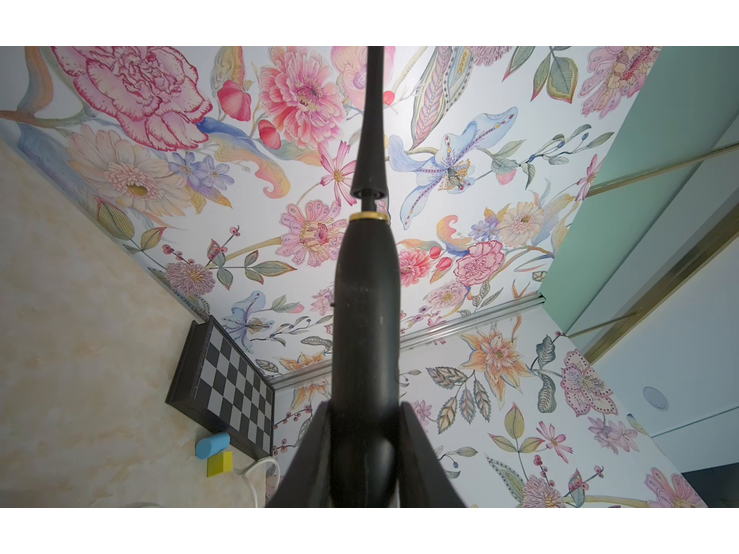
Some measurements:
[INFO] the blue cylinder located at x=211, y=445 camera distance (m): 0.441
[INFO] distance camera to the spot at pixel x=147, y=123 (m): 0.325
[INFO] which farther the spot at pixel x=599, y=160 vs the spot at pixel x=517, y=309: spot at pixel x=517, y=309
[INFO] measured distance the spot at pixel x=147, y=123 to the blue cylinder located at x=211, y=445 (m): 0.466
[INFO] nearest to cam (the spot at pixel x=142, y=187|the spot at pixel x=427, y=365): spot at pixel x=142, y=187
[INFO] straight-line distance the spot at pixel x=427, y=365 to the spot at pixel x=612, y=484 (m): 0.476
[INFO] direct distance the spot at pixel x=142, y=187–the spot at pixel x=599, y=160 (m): 0.874
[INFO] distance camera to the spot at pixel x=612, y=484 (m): 0.599
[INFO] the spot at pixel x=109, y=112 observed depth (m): 0.309
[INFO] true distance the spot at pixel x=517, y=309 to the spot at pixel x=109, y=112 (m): 1.057
